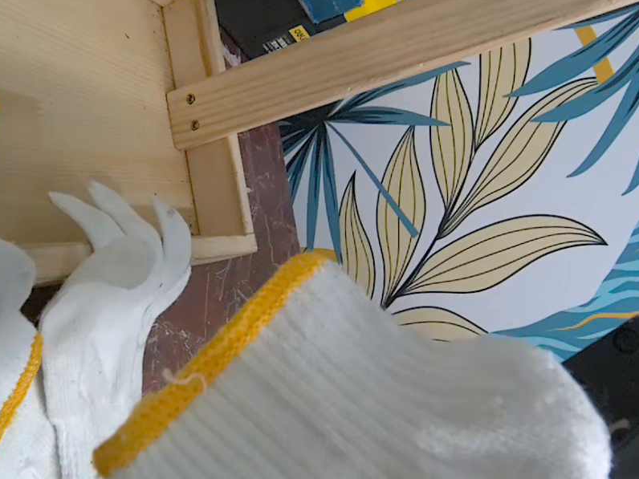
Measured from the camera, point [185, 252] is 0.347 meters away.
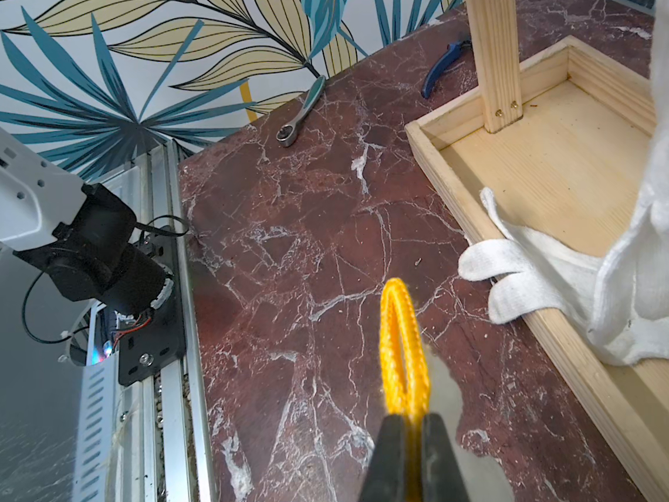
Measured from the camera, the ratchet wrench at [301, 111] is 0.634 meters away.
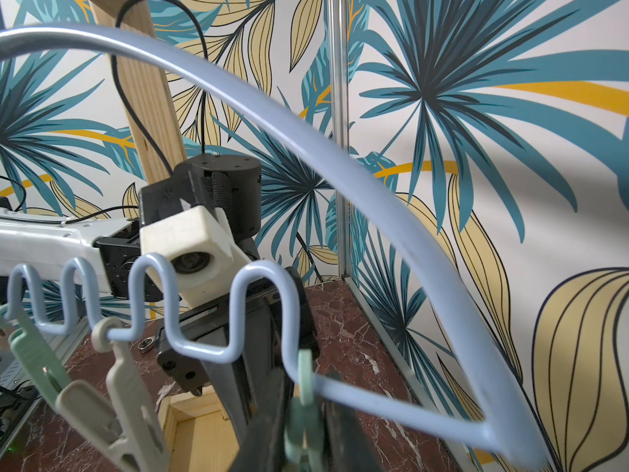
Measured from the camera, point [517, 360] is 0.321 meters away.
